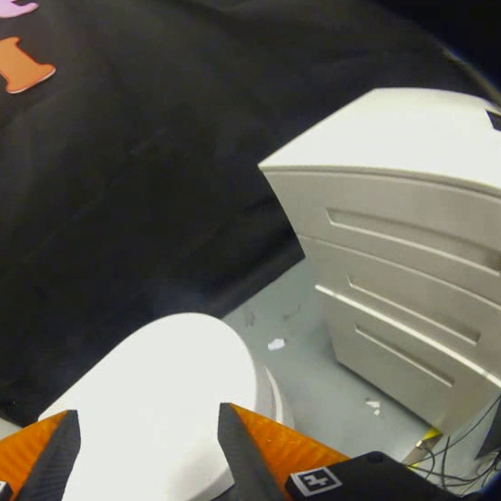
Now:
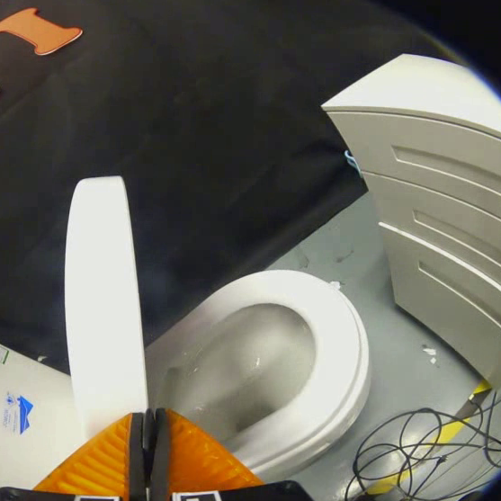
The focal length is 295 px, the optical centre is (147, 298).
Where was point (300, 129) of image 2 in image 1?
[255, 184]
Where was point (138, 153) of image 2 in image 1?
[90, 205]
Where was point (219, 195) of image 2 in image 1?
[168, 250]
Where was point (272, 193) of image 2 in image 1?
[222, 248]
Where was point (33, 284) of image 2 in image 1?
out of view
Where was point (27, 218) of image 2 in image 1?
out of view
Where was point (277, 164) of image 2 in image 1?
[229, 218]
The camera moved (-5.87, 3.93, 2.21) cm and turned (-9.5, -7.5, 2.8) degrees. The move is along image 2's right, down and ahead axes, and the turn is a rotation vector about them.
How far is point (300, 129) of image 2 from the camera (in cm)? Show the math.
Match in image 1: (255, 184)
Lens distortion: too large to triangulate
Depth ~ 79.1 cm
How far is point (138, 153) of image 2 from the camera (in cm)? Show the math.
Match in image 1: (90, 205)
Lens distortion: too large to triangulate
Depth ~ 80.9 cm
